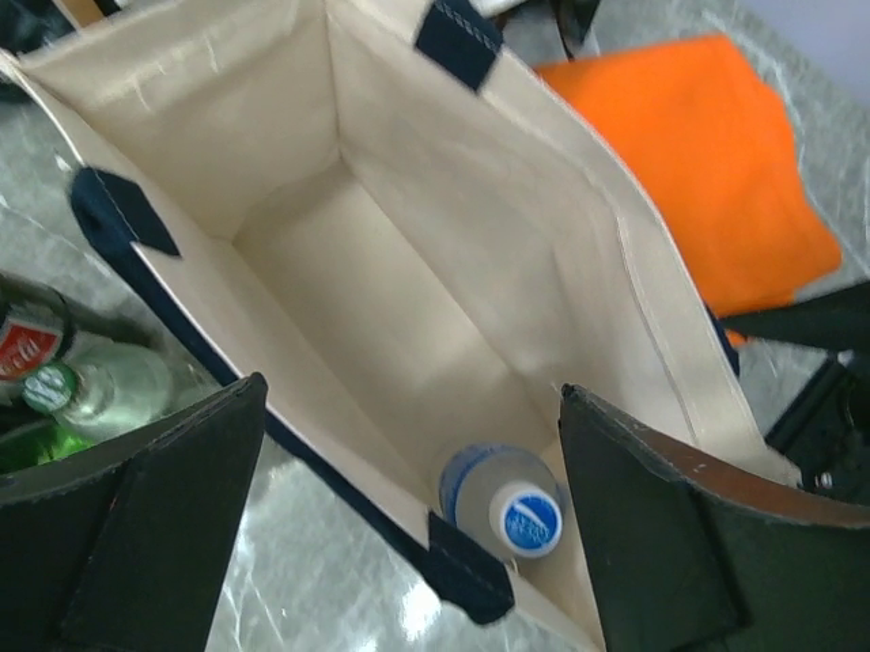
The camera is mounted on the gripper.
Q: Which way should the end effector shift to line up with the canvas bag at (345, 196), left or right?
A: Left
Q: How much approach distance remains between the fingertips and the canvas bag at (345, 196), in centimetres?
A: 30.6 centimetres
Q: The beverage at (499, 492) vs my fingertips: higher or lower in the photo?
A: Lower
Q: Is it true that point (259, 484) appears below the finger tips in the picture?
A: Yes
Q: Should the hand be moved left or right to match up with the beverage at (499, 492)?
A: Right
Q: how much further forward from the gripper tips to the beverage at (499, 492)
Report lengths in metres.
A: 0.019 metres
